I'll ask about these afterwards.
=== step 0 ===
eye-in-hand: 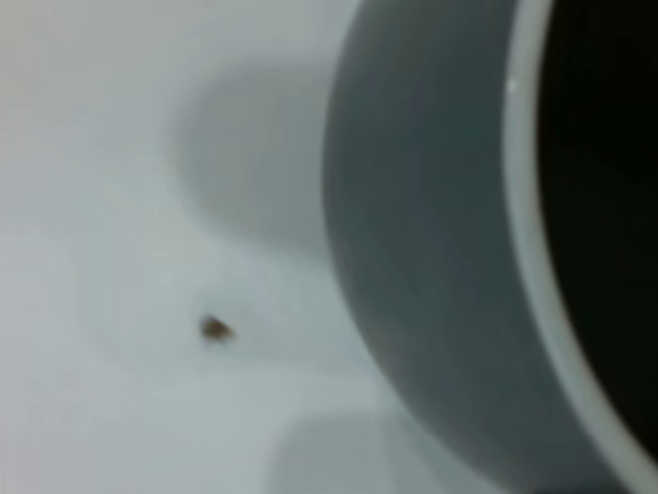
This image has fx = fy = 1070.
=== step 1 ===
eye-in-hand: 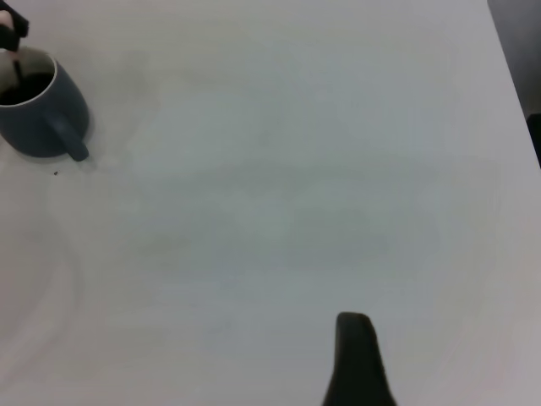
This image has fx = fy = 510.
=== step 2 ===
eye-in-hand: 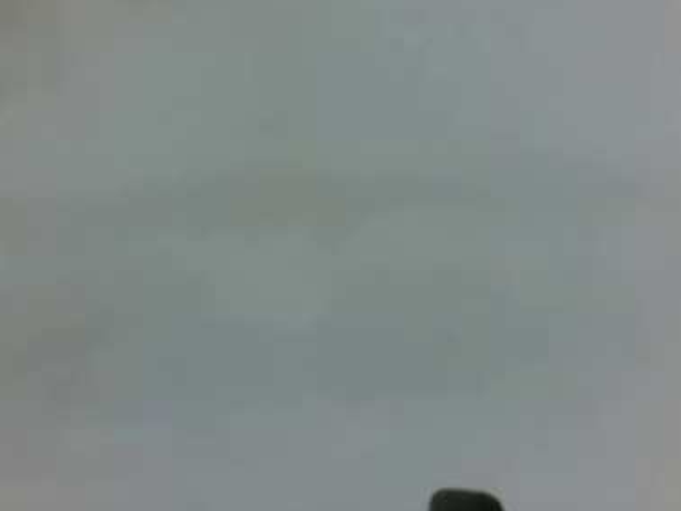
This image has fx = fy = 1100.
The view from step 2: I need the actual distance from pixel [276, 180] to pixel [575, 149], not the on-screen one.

0.155 m

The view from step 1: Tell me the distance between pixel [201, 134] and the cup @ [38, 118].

0.166 m

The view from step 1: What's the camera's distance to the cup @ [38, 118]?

0.499 m

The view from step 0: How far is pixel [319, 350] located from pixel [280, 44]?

0.049 m

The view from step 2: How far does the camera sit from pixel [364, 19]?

0.610 m

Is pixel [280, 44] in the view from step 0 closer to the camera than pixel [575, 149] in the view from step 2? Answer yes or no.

Yes

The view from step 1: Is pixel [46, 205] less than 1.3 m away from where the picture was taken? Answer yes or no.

Yes

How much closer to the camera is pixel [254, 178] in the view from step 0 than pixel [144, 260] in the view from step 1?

0.334 m

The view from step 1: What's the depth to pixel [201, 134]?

0.577 m

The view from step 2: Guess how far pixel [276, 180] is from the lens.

0.556 m

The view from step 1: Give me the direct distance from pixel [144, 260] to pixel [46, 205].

0.123 m

